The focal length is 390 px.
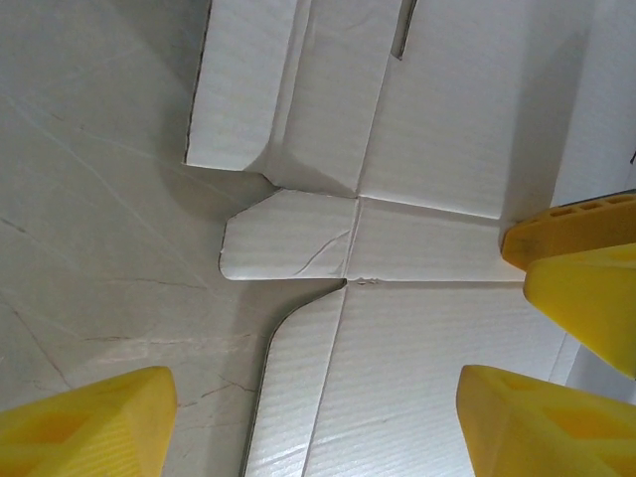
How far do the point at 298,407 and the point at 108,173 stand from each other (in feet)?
0.342

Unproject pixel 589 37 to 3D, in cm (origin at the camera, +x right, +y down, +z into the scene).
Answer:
(12.6, -9.2, 17.6)

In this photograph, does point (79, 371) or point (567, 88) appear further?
point (567, 88)

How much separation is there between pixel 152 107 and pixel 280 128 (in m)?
0.034

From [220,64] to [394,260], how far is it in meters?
0.092

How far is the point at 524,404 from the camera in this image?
70 millimetres

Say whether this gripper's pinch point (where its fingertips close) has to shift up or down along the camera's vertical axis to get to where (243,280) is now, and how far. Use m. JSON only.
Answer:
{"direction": "up", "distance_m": 0.023}

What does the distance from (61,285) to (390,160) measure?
104 millimetres

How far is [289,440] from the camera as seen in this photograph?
14.7cm

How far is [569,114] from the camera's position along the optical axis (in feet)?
0.607

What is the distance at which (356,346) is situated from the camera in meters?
0.152

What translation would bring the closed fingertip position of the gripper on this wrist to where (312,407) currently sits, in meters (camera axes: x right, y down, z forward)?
(-0.001, 0.029, 0.056)

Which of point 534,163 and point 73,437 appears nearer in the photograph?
point 73,437

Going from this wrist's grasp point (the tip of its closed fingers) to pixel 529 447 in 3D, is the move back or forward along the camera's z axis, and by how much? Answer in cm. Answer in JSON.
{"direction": "back", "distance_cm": 2.8}

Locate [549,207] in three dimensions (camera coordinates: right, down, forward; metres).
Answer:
(0.122, -0.017, 0.199)

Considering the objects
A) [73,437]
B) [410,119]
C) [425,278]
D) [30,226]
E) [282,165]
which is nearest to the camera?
[73,437]

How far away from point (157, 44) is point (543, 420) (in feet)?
0.356

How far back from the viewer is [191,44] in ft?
0.303

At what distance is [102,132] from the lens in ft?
0.289

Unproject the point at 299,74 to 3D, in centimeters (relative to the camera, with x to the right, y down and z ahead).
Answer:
(-0.4, -4.6, 10.9)

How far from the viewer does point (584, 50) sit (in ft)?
0.578

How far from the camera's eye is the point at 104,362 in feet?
0.337

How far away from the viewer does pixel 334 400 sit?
0.506 ft

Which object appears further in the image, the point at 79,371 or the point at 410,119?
the point at 410,119

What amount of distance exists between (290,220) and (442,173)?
6.7cm

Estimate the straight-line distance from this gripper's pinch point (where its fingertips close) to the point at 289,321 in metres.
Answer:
0.040

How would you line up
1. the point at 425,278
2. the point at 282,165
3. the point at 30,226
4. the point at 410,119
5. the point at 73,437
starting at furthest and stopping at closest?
the point at 425,278, the point at 410,119, the point at 282,165, the point at 30,226, the point at 73,437
